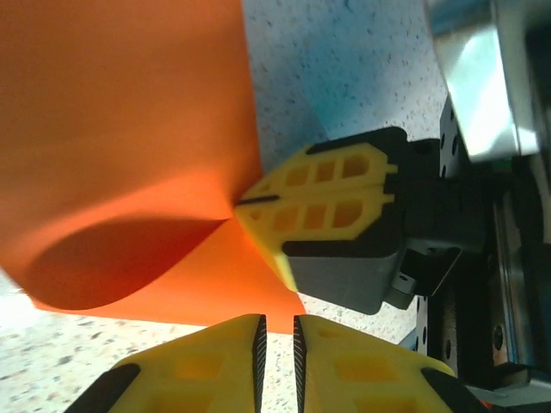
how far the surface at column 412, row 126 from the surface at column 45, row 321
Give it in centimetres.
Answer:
about 20.9 cm
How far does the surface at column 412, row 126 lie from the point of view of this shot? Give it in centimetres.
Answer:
about 20.8 cm
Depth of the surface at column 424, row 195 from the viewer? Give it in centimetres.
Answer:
about 9.8 cm
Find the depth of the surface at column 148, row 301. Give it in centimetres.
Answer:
about 12.6 cm
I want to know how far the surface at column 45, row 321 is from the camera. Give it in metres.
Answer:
about 0.113 m
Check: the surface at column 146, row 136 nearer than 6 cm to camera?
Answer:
no
